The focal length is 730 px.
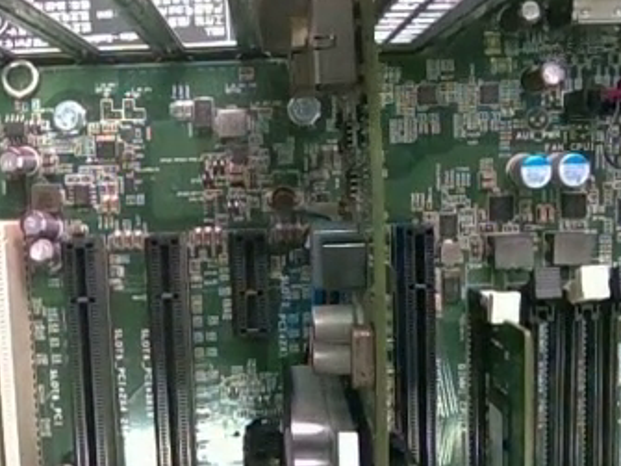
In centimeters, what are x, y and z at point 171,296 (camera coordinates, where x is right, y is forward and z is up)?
(-3.5, 18.1, -1.6)

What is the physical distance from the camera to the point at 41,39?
156 mm

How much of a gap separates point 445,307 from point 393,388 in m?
0.03

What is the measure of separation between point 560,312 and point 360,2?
10.6 centimetres

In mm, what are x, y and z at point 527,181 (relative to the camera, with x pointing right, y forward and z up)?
(53, 179, 13)

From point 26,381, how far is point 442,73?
12.9 cm

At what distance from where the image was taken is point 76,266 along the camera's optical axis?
17.7cm

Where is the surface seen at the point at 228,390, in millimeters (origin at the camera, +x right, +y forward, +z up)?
(-21, 187, -40)

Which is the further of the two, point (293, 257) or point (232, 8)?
point (293, 257)

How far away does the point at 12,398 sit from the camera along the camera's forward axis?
0.17 m

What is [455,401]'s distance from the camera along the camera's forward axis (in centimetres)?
19.1

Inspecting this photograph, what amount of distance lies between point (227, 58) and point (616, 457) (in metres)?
0.14

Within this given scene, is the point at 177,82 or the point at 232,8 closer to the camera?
the point at 232,8

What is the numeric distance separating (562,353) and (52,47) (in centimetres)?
14.5

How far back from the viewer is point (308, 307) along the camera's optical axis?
187mm

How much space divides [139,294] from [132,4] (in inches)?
3.22

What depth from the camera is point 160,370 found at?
18.5 cm

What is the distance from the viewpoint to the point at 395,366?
18.4 cm

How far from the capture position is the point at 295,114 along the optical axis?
18.2cm

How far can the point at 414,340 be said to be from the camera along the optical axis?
0.597 ft

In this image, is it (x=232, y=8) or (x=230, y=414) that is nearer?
(x=232, y=8)
